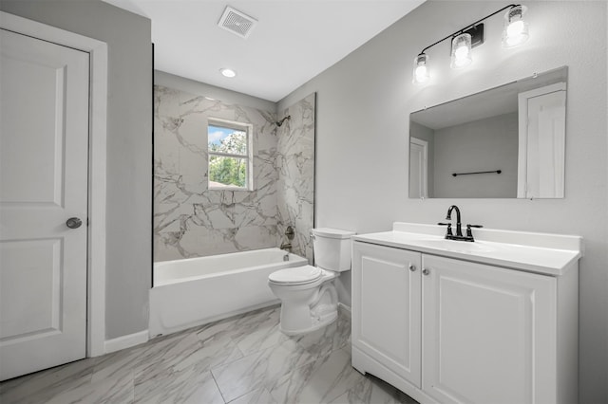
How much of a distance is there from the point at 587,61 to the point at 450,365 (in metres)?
1.55

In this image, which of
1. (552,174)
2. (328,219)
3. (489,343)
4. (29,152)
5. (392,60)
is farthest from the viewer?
(328,219)

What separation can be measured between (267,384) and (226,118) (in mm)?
2843

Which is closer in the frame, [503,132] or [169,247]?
[503,132]

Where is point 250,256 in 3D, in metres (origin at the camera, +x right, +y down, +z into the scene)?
(-0.69, 0.70, 3.23)

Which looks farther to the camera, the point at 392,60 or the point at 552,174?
the point at 392,60

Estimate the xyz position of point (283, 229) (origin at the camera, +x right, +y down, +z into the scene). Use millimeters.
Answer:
(-282, 374, 3469)

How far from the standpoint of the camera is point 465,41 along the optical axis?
60.0 inches

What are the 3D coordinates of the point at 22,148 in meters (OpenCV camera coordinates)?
(-1.75, -0.33, 1.56)

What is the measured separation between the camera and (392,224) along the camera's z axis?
2.00m

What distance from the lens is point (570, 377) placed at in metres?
1.08

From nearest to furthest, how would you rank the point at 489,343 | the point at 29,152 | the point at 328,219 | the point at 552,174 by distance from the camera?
the point at 489,343
the point at 552,174
the point at 29,152
the point at 328,219

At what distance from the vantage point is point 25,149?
5.16 ft

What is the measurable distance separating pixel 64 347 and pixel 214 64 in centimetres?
268

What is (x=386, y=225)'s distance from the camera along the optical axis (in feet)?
6.79

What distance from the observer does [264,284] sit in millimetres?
2533

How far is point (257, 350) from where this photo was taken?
6.02ft

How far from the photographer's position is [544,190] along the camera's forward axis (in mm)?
1287

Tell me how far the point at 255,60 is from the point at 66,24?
4.64 ft

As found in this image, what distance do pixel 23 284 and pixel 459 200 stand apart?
9.17ft

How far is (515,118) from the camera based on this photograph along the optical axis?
1.40 meters

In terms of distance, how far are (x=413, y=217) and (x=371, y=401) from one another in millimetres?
1178
